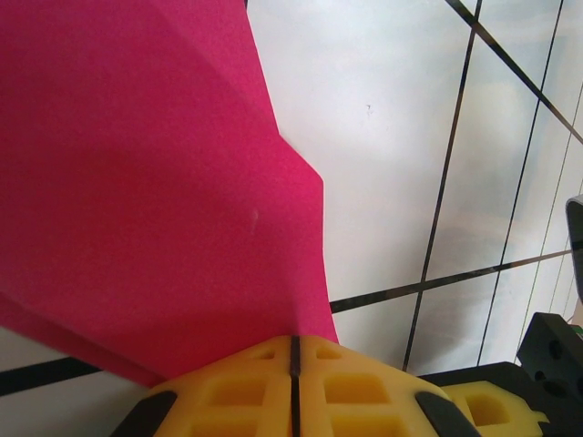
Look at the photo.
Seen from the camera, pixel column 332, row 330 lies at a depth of 104 mm.
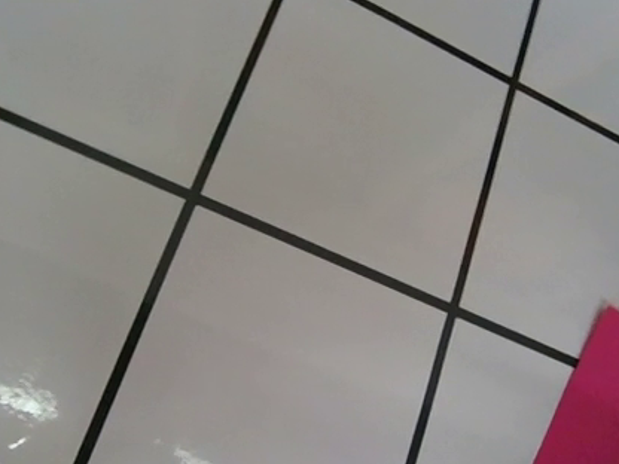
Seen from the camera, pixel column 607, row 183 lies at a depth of 248 mm.
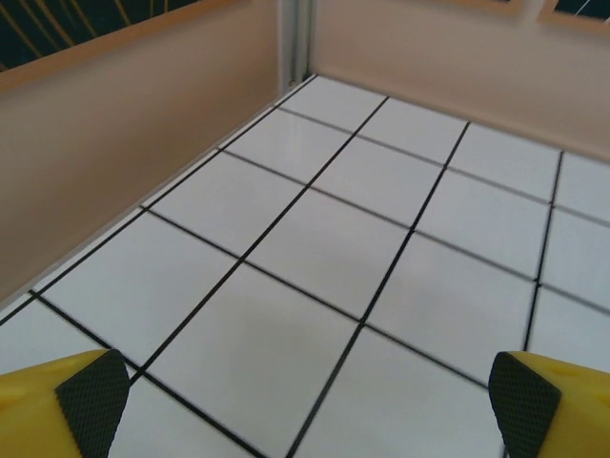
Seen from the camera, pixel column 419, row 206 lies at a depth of 333 mm.
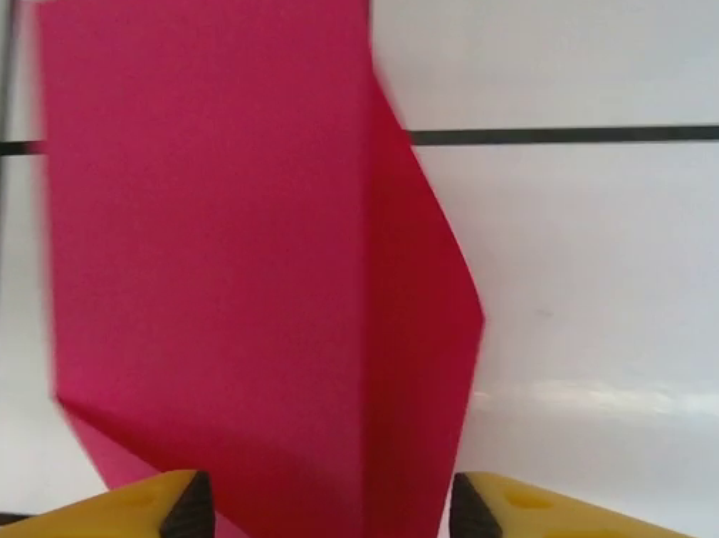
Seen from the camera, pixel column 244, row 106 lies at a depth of 143 mm.
